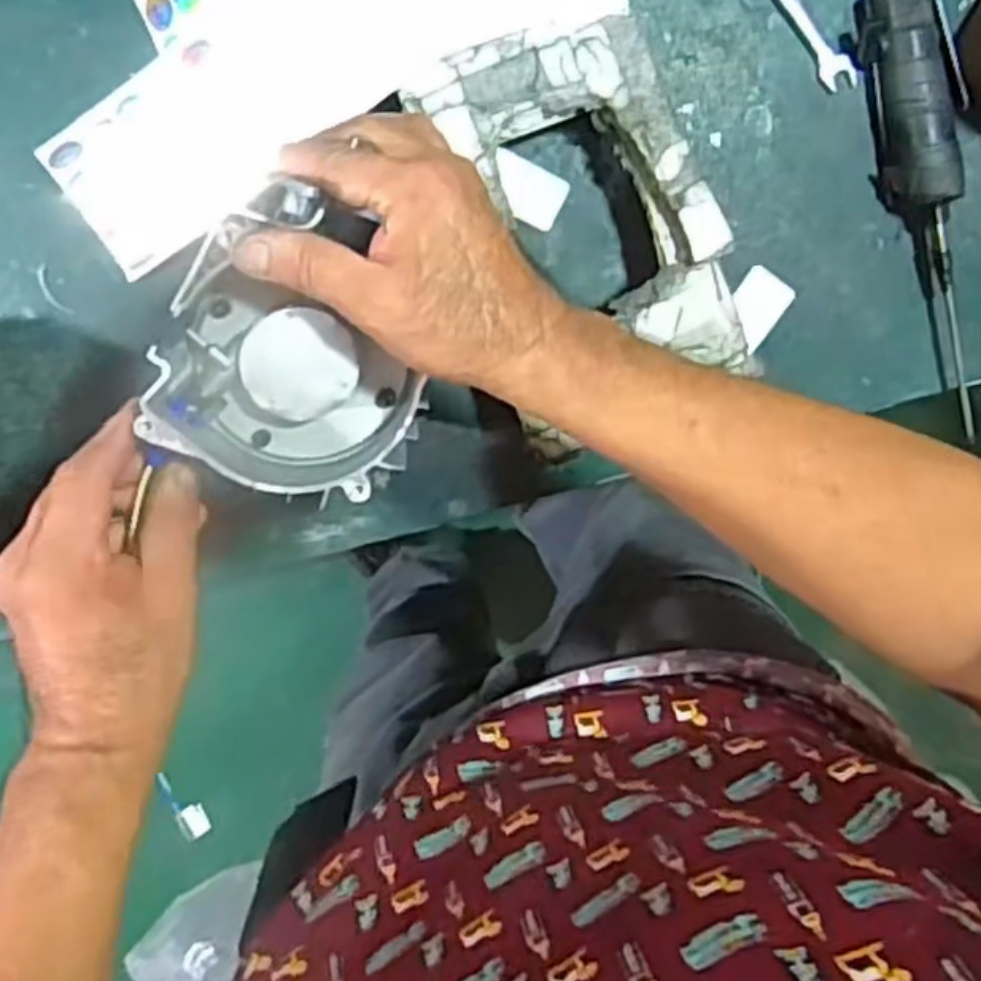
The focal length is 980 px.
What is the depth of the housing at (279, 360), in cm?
44.2
